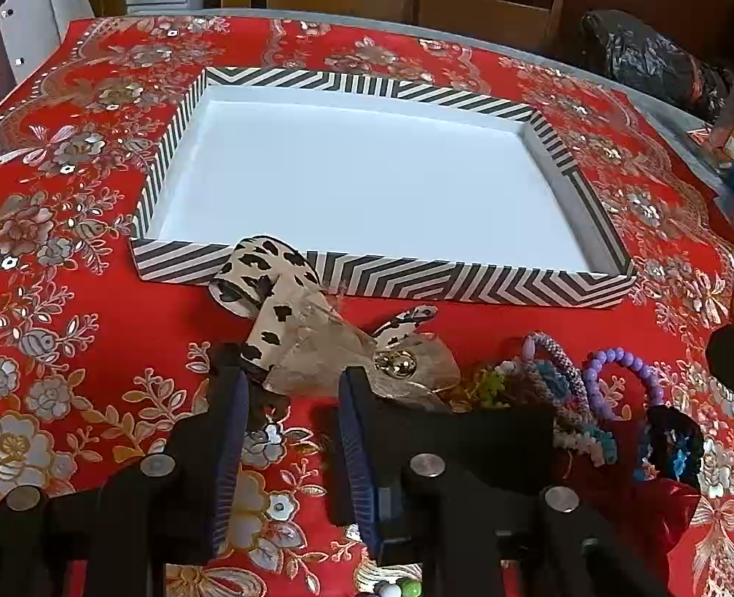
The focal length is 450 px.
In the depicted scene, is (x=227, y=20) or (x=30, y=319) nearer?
(x=30, y=319)

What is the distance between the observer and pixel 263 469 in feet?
0.649

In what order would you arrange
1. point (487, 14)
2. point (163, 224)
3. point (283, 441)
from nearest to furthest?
1. point (283, 441)
2. point (163, 224)
3. point (487, 14)

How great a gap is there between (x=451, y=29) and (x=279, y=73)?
2.409 ft

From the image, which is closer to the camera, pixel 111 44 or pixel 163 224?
pixel 163 224

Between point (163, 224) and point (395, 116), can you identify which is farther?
point (395, 116)

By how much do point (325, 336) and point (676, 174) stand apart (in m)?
0.577

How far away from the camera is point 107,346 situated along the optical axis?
0.217 m

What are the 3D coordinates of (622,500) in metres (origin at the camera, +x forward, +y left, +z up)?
(0.197, -0.142, -0.109)

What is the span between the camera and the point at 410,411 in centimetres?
20.0

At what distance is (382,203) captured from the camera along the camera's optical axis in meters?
0.323

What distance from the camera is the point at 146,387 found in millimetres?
209

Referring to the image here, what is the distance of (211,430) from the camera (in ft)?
0.295

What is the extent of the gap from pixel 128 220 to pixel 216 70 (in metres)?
0.177

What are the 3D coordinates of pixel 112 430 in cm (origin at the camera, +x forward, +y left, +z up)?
(19.0, 12.3, -6.8)

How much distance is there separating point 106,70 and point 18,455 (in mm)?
444

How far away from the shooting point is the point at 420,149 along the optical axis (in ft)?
1.238

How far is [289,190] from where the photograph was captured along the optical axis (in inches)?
12.41

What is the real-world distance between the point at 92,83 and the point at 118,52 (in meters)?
0.092

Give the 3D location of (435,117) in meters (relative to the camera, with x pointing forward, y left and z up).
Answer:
(0.413, -0.072, 0.176)

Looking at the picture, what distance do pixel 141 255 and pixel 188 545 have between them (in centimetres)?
19.9

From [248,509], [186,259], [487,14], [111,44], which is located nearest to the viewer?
[248,509]

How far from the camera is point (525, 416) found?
0.208 m
